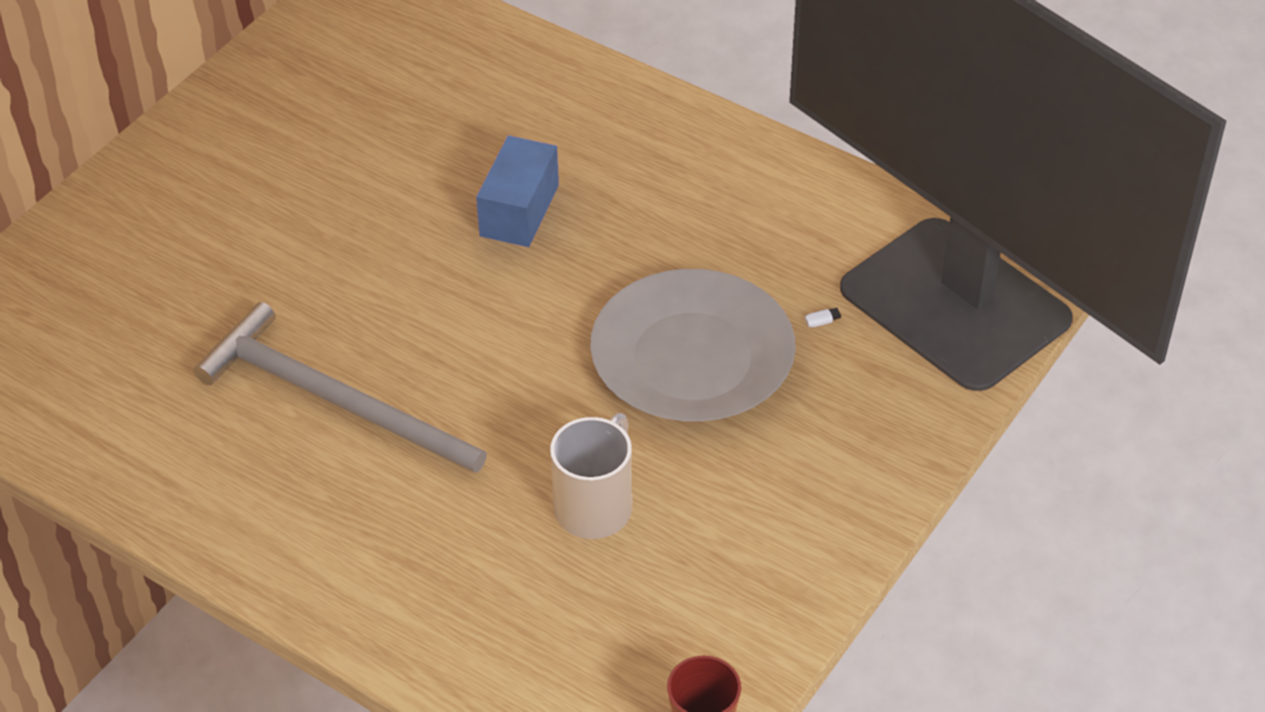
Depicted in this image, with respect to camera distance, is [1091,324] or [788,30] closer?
[1091,324]

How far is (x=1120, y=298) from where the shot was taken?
7.392 ft

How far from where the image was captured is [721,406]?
93.46 inches

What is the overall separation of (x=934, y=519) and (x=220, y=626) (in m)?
1.297

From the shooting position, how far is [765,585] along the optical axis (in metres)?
2.237

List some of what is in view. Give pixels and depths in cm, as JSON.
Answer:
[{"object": "block", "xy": [518, 191], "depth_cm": 252.1}, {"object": "hammer", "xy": [328, 389], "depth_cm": 238.1}]

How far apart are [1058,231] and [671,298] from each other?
445mm

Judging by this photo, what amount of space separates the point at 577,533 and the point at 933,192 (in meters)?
0.533

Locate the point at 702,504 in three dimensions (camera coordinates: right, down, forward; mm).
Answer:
(71, 152, 2305)

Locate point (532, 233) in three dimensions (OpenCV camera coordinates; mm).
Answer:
(-114, -138, 2550)

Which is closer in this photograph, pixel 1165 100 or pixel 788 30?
pixel 1165 100

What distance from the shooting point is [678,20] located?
4087mm

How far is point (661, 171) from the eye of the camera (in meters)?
2.631

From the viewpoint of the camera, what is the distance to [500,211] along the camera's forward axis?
8.269 feet

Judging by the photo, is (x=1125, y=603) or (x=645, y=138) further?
(x=1125, y=603)

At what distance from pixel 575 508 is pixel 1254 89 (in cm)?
215.0

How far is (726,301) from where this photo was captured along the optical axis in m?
2.477

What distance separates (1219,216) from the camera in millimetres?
3745
